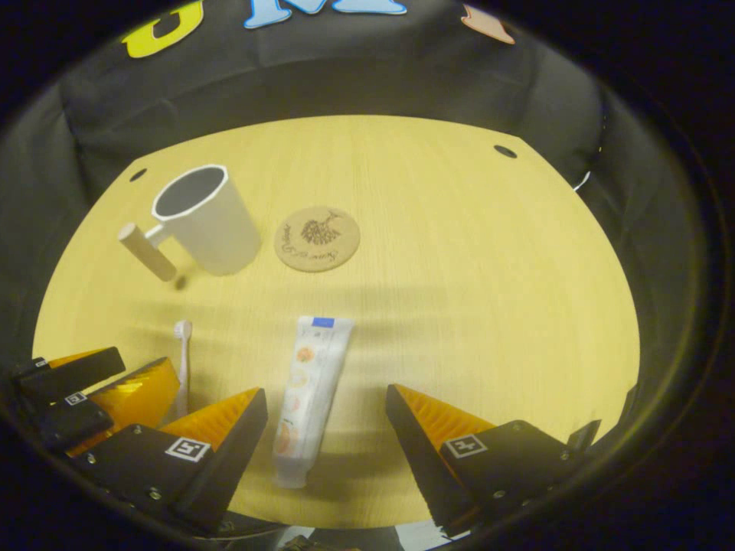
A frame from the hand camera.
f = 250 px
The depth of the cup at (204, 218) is sixteen centimetres.
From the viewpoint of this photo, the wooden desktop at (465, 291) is twenty-four centimetres away.
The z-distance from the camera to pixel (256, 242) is twenty-four centimetres.
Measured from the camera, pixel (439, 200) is thirty-one centimetres away.
